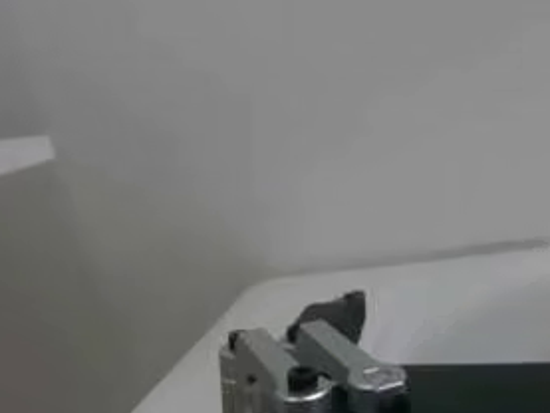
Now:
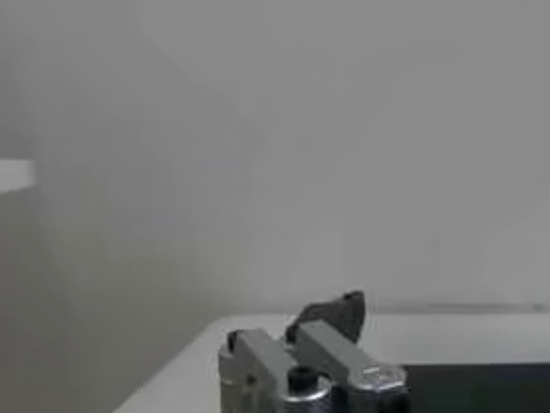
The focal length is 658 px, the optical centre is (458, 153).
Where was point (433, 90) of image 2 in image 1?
[446, 31]
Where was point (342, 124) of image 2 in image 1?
[357, 75]
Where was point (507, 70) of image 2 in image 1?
[518, 3]
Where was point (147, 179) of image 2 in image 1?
[170, 151]
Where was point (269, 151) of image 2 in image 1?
[287, 111]
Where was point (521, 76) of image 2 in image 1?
[533, 8]
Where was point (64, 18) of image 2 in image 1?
out of view
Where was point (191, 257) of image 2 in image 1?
[221, 224]
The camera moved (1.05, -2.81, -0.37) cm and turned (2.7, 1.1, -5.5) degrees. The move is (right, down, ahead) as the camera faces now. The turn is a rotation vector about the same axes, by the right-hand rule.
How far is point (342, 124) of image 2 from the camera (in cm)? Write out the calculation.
Match in image 1: (357, 75)
Lens distortion: small
Corrected for the turn = (357, 75) rotated by (-2.7, -1.1, 5.5) degrees = (351, 96)
Shift in y = 96 − 124 = -28 px
Pixels from centre = 96 − 153 = -57 px
Depth = (focal length × move down − pixels from centre × move ahead) ÷ shift = (658 × (-2.81) − (-57) × (-0.37)) ÷ (-28) = (-1848.98 − 21.09) ÷ (-28) = -1870.07 ÷ (-28) = 66.8 cm
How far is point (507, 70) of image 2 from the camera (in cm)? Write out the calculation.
Match in image 1: (518, 3)
Lens distortion: small
Corrected for the turn = (518, 3) rotated by (-2.7, -1.1, 5.5) degrees = (517, 41)
Shift in y = 41 − 70 = -29 px
Pixels from centre = 41 − 153 = -112 px
Depth = (focal length × move down − pixels from centre × move ahead) ÷ shift = (658 × (-2.81) − (-112) × (-0.37)) ÷ (-29) = (-1848.98 − 41.44) ÷ (-29) = -1890.42 ÷ (-29) = 65.2 cm
